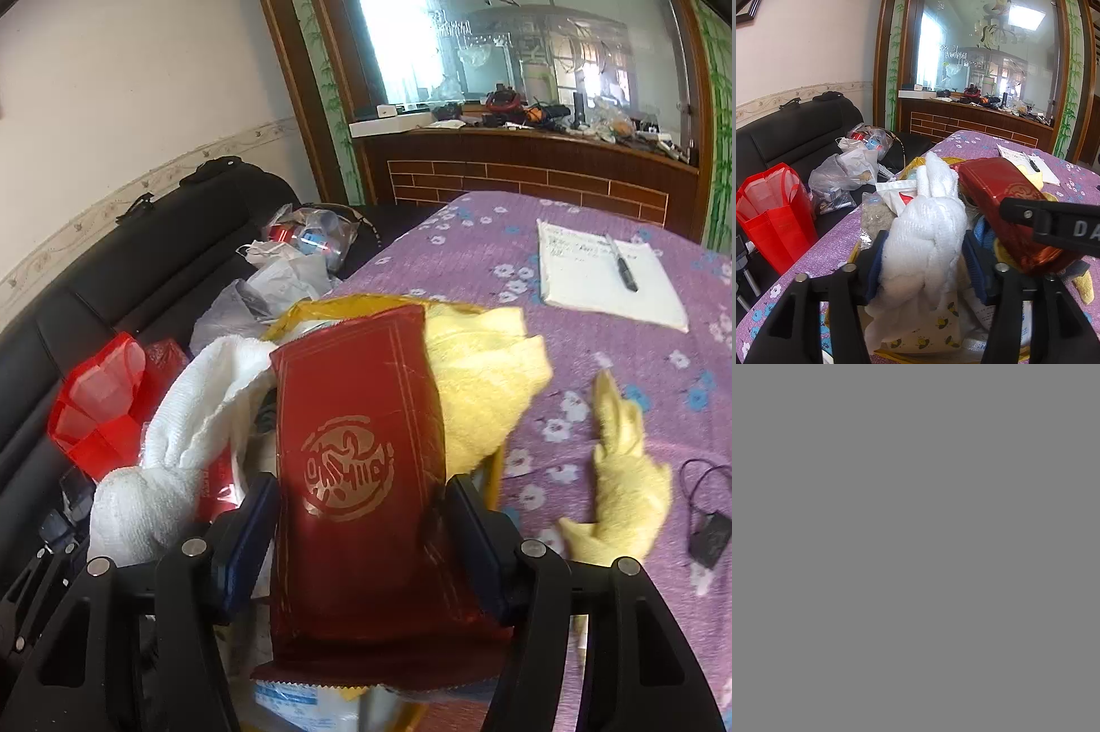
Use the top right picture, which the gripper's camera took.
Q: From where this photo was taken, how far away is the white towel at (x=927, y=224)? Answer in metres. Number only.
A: 0.093
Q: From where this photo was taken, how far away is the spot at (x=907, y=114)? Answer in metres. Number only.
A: 1.327
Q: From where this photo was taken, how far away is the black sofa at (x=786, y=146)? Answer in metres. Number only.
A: 0.734
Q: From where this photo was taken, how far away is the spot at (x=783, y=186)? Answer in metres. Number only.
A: 0.401
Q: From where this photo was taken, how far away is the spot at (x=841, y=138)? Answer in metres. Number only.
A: 0.995
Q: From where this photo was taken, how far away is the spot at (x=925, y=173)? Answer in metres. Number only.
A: 0.140
